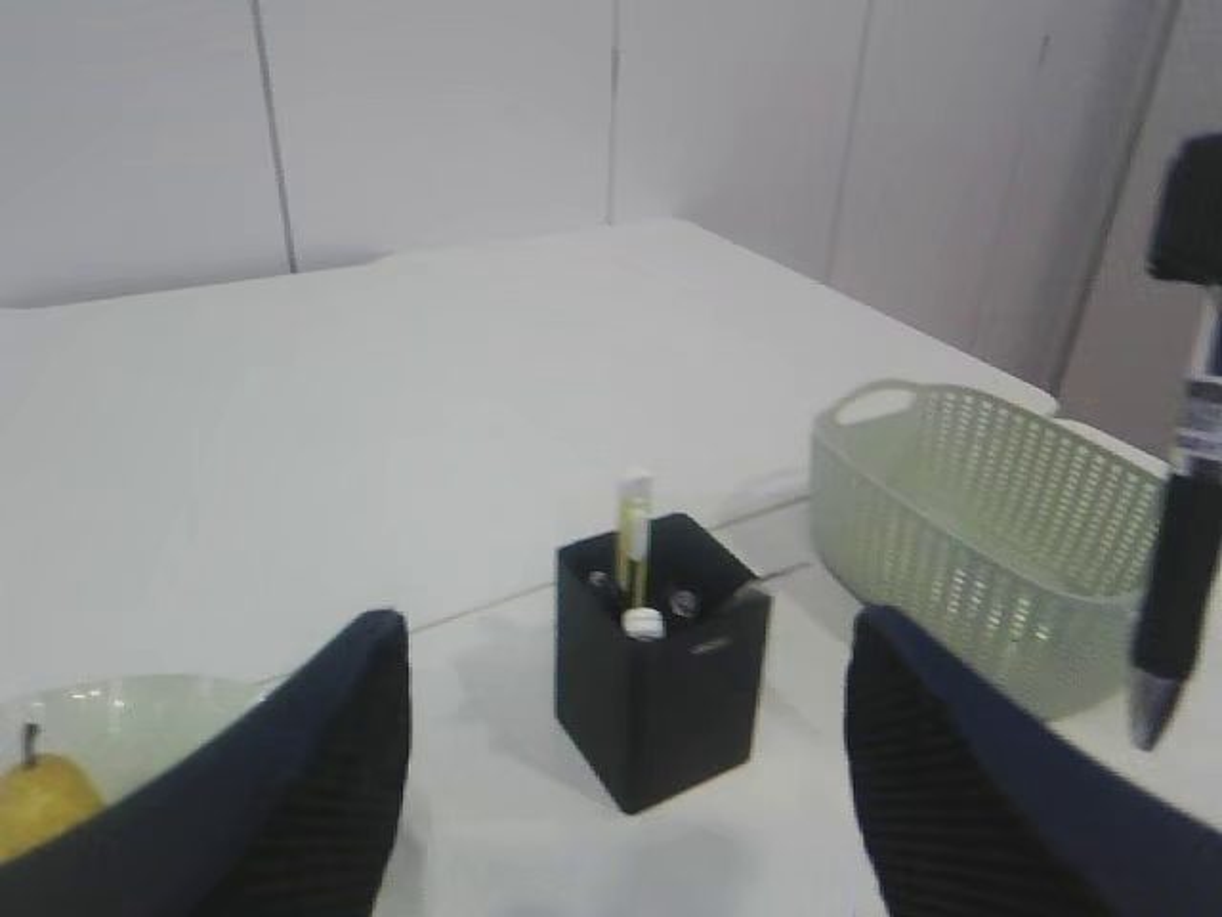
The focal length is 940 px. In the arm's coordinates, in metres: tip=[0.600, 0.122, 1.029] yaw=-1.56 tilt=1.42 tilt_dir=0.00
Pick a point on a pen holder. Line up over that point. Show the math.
Pen holder: pixel (659, 711)
Spot straight below the gripper: below the image
Error right in the image ≈ 0.035 m
Error up in the image ≈ 0.201 m
Image right, in the arm's axes = (cos(yaw), sin(yaw)) = (cos(-1.56), sin(-1.56)) = (0.011, -1.000)
Image up, in the arm's axes = (-sin(yaw), cos(yaw)) = (1.000, 0.011)
Move = error right · image right + error up · image up = 0.035 · (0.011, -1.000) + 0.201 · (1.000, 0.011) = (0.201, -0.033) m
Goal = tip + move = (0.600, 0.122) + (0.201, -0.033) = (0.801, 0.089) m
Distance to move = √(0.201² + (-0.033)²) = 0.204 m
Lined up to begin with (within 0.02 m)? 0.204 ≥ 0.02, so no
